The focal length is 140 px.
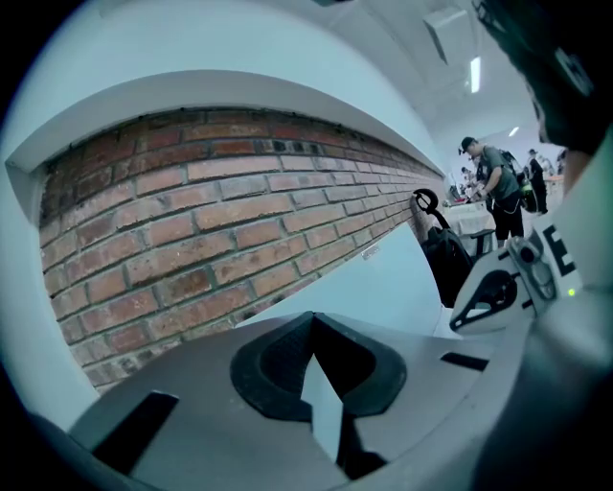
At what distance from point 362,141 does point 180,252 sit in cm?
85.8

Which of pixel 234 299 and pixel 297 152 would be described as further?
pixel 297 152

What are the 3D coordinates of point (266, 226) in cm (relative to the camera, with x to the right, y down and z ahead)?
(-9.9, -4.1, 33.5)

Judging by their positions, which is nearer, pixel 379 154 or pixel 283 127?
pixel 283 127

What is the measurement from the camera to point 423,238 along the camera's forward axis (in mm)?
985

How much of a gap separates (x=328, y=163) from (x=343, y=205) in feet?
0.53

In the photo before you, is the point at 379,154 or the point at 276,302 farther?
the point at 379,154

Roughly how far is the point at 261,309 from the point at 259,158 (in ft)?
1.23

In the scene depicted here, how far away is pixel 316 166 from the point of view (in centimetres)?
44.0

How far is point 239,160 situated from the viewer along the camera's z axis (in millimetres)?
309

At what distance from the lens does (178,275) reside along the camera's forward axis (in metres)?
0.22

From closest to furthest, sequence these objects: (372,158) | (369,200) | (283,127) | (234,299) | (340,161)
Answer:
(234,299), (283,127), (340,161), (369,200), (372,158)

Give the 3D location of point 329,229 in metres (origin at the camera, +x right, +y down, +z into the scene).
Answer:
(0.064, -0.044, 0.439)

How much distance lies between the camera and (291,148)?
39.3 centimetres

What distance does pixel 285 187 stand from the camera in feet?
1.22

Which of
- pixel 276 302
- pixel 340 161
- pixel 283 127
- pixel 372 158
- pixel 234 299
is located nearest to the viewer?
pixel 234 299

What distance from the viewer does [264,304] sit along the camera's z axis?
313 mm

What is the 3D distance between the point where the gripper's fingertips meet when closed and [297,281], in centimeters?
25.9

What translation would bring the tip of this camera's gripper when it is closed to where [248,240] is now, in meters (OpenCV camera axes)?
(-0.141, -0.062, 0.199)

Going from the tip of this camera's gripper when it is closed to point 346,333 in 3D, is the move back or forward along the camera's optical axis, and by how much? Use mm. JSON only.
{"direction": "back", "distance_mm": 37}

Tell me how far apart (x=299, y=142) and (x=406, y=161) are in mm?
1120

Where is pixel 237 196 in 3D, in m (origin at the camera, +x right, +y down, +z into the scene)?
(-0.163, -0.110, 0.302)

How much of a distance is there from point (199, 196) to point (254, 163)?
0.16m

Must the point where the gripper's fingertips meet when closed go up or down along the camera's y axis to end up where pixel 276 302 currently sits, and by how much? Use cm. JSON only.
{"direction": "down", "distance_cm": 8.7}

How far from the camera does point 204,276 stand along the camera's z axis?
0.825 feet

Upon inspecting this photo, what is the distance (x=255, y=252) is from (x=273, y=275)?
69 mm

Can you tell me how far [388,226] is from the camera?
65.0 cm
